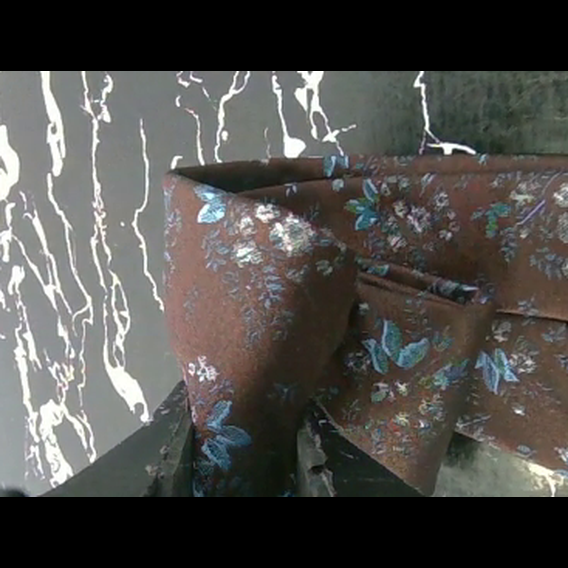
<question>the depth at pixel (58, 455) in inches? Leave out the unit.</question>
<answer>13</answer>
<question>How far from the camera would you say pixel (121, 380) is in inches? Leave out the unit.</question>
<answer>11</answer>
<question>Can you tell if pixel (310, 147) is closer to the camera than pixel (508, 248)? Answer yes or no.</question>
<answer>No.</answer>
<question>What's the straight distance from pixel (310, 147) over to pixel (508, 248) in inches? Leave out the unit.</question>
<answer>3</answer>
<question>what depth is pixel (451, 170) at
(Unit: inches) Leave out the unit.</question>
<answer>6</answer>
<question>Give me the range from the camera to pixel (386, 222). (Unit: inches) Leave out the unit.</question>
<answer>6</answer>
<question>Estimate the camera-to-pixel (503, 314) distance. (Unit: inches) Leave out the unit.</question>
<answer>6</answer>
